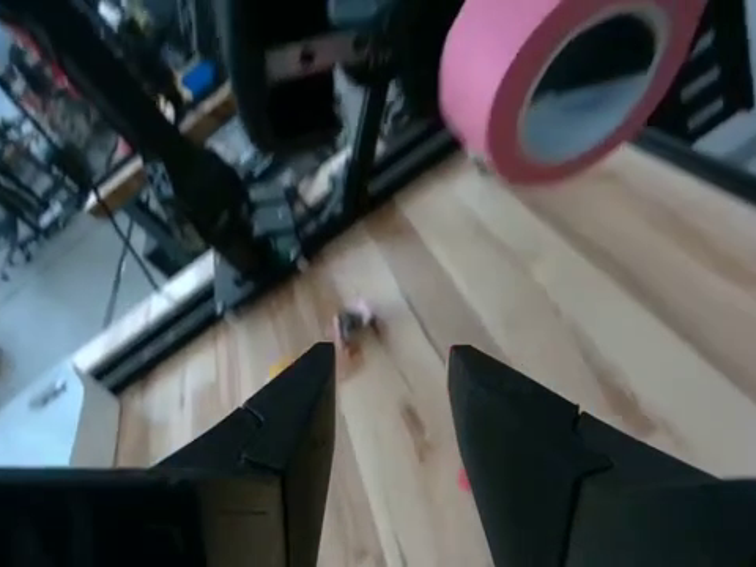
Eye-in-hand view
**Question:** Robot, how far forward along the tool axis is the tape roll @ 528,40 from your fingertips (mm)? No need to be exact.
**Answer:** 27

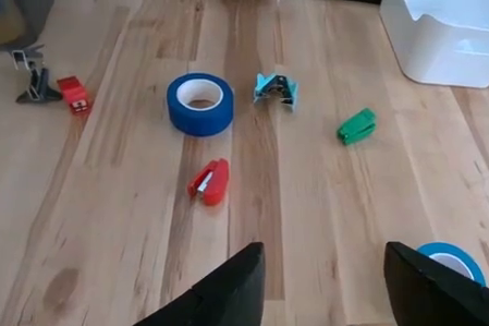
**Question:** Robot, how far forward along the tool axis is the blue tape roll @ 200,122 from your fingertips (mm)? No need to be exact.
**Answer:** 226

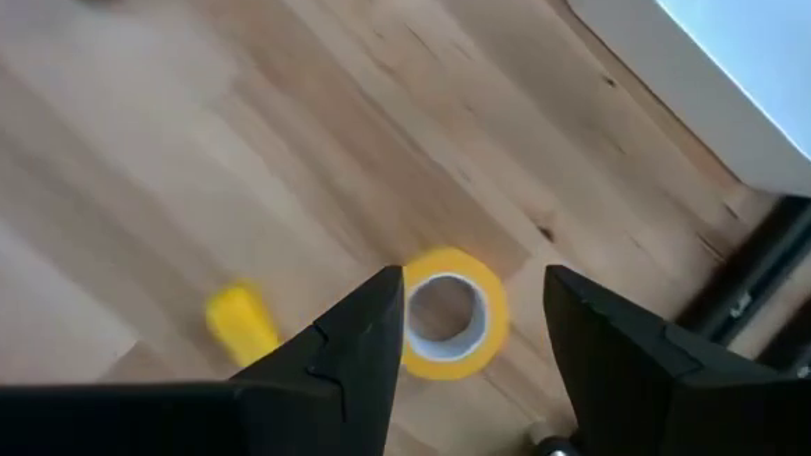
**Question:** Robot, how far forward along the tool axis is the yellow tape roll @ 449,359 from your fingertips (mm)? No need to be exact.
**Answer:** 82

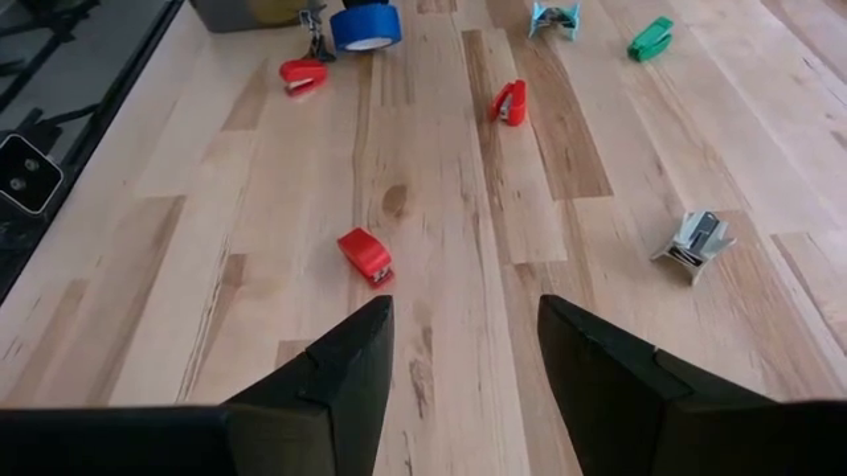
**Question:** Robot, how far forward along the tool axis is the blue tape roll from your fingertips (mm)? No need to be exact.
**Answer:** 315

